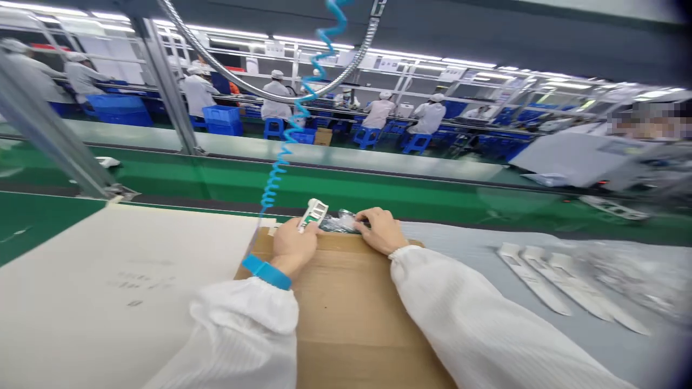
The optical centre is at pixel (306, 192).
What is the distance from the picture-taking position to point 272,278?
0.206 metres

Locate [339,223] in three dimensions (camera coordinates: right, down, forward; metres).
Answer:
(0.077, 0.097, 0.396)

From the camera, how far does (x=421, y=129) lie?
325.0 cm

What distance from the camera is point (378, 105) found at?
9.705ft

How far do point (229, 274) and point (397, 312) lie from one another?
0.262m

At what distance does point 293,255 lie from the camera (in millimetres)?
227

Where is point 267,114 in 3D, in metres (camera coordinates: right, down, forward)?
(-0.733, -1.930, 3.145)

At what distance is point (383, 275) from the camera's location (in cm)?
28.8

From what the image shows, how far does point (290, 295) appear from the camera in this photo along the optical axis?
208mm

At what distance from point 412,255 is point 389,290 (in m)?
0.084

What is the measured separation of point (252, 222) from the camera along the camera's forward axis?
374 millimetres

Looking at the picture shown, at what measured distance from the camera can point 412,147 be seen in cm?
345.6

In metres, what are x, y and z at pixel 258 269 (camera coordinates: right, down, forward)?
(-0.061, 0.130, 0.214)

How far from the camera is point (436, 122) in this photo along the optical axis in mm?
2945
